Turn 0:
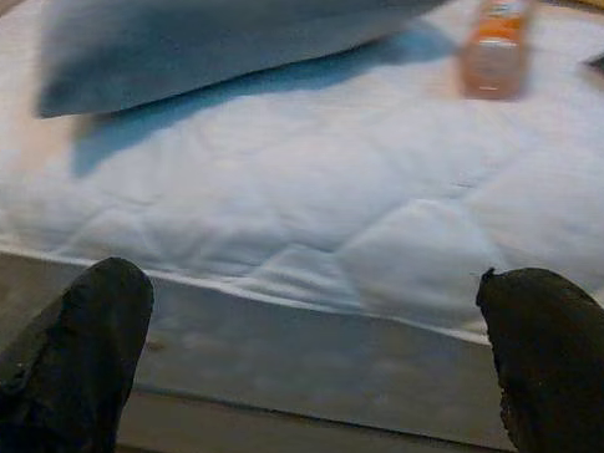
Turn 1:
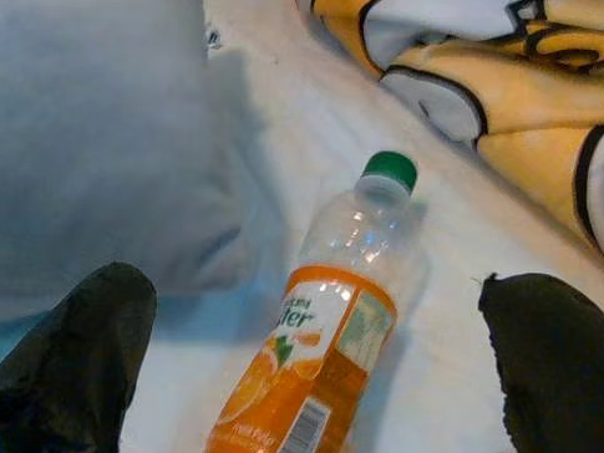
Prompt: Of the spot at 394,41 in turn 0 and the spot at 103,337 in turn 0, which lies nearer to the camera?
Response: The spot at 103,337 in turn 0

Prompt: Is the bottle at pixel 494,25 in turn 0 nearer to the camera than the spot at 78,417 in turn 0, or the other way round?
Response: The spot at 78,417 in turn 0

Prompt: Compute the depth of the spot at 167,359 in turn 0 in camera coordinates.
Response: Approximately 55.7 cm

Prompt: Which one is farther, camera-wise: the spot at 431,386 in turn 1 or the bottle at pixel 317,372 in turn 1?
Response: The spot at 431,386 in turn 1

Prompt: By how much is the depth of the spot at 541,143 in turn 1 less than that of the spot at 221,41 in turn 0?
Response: 21.2 cm

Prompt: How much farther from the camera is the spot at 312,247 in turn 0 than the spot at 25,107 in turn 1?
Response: 22.7 cm

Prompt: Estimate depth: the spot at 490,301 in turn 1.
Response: Approximately 10.2 cm

